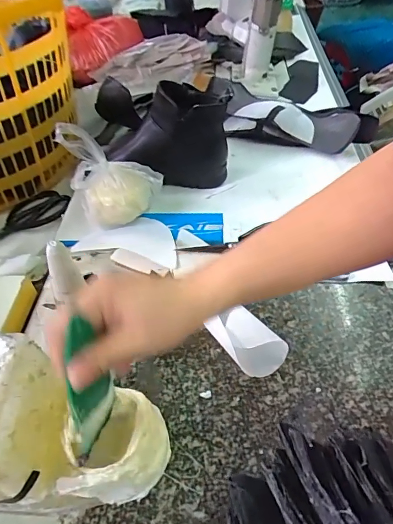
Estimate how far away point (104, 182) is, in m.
0.517
